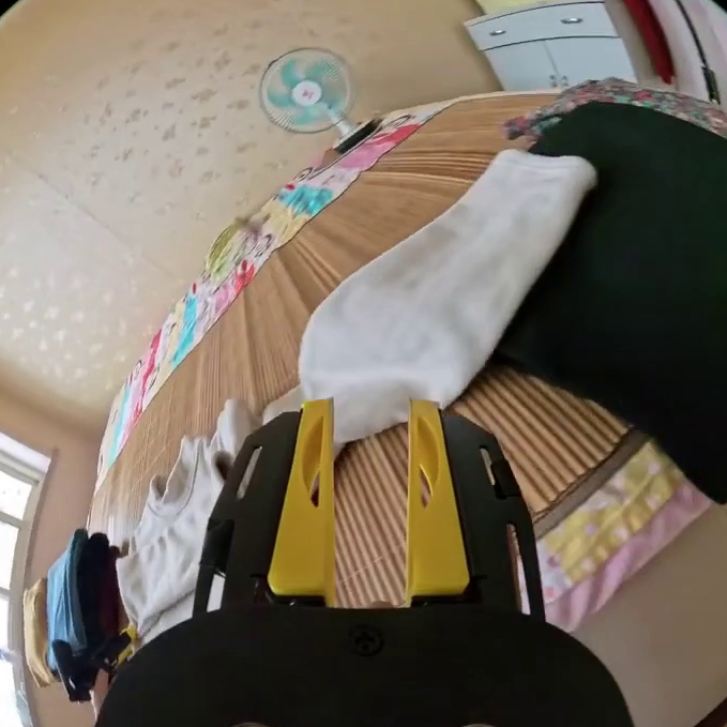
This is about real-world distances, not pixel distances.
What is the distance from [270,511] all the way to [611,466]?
0.230 meters

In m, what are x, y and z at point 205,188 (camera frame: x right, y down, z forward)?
(-0.812, -0.937, 1.327)

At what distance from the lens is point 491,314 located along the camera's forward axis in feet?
0.751

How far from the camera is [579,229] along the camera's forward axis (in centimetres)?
20.7

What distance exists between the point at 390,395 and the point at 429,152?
2.166 ft

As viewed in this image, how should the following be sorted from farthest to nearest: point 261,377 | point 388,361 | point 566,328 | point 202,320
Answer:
1. point 202,320
2. point 261,377
3. point 388,361
4. point 566,328

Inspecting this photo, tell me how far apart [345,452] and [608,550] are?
259 mm

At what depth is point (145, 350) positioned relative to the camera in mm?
1627

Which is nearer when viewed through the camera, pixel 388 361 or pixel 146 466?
pixel 388 361

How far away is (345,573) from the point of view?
22.8 centimetres

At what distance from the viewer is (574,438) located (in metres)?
0.193

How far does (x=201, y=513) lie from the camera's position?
0.382m

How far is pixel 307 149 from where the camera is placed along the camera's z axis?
4.567ft

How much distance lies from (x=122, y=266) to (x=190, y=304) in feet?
1.805

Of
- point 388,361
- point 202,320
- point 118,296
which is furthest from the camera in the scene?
point 118,296

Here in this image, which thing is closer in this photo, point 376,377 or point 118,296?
point 376,377

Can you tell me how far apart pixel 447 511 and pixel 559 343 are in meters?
0.182

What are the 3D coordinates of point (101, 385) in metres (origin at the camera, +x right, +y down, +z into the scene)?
(-1.805, 0.083, 1.607)

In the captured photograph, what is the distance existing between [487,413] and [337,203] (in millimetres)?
747

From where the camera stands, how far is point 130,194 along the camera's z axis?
1174 mm

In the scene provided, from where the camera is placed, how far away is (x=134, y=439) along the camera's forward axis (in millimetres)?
914

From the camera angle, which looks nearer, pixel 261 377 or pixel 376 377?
pixel 376 377

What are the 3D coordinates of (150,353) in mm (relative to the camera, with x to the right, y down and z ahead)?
(-1198, -92, 1459)
